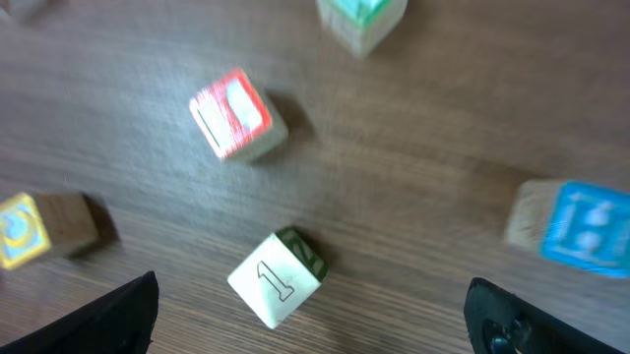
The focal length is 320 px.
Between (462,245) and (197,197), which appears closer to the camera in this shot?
(462,245)

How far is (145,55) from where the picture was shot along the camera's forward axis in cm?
18.0

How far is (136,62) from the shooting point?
181 mm

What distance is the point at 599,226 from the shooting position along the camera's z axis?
0.379ft

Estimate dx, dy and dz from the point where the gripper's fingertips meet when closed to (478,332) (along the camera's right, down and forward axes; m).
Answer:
(0.047, 0.009, -0.007)

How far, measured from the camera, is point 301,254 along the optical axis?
0.463 ft

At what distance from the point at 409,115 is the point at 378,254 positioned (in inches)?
2.75

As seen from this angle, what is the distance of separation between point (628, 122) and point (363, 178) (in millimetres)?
120

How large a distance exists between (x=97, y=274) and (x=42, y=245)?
0.037 meters

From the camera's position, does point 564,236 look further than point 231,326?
No

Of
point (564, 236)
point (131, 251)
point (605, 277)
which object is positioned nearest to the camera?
point (564, 236)

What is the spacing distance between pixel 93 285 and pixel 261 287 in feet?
0.377

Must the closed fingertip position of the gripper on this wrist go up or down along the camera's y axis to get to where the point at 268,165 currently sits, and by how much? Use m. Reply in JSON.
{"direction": "up", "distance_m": 0.040}

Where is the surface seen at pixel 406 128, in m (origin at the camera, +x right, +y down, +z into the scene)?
(0.046, -0.023, 0.157)

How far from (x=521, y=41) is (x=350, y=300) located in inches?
5.86

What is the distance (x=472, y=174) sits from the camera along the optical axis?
15.1 centimetres

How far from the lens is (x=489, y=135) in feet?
0.494

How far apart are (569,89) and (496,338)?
0.126 meters

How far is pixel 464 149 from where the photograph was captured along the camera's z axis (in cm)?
15.2

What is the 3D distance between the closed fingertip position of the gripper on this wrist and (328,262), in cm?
6.7

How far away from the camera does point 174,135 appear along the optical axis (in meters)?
0.176

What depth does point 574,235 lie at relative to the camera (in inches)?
4.60

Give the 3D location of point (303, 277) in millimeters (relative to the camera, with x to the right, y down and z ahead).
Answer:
(-3, 42, 133)

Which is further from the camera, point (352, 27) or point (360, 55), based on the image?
point (360, 55)

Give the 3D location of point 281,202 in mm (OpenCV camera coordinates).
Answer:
(-16, 13, 166)

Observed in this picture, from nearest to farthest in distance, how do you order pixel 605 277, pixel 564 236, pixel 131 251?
pixel 564 236 < pixel 605 277 < pixel 131 251

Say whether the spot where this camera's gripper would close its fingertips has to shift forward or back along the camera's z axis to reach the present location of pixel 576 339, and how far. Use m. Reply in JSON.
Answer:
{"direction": "back", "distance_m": 0.034}
